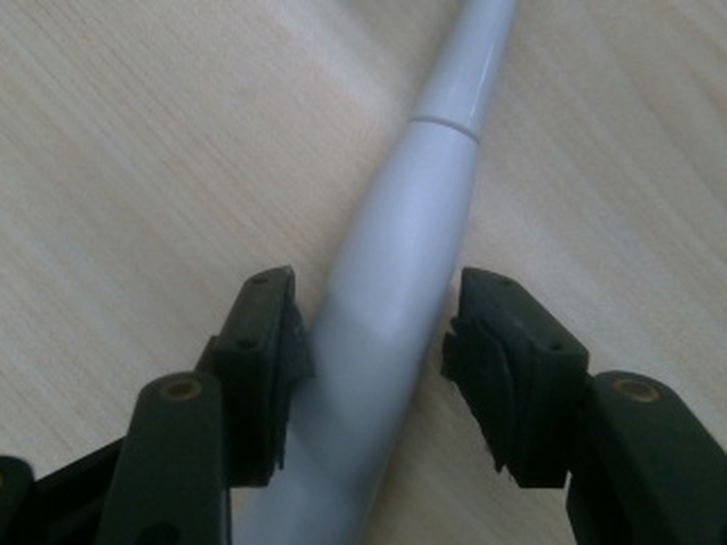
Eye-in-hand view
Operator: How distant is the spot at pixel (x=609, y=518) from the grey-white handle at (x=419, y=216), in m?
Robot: 0.06 m
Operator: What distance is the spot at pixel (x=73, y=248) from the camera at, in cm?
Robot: 12 cm
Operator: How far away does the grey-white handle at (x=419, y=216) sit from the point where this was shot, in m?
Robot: 0.10 m
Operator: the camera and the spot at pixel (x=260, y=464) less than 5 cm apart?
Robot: no
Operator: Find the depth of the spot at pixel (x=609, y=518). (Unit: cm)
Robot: 6 cm
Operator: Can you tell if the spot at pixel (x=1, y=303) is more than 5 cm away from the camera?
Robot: yes
